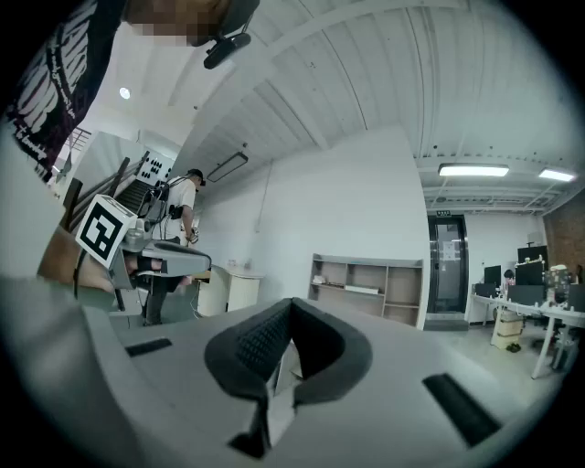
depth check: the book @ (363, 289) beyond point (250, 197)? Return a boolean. False
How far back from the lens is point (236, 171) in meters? 2.65 m, roughly.
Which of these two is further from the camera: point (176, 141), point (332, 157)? Point (176, 141) is the more distant one.
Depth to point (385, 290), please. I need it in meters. Looks like 0.82 m.
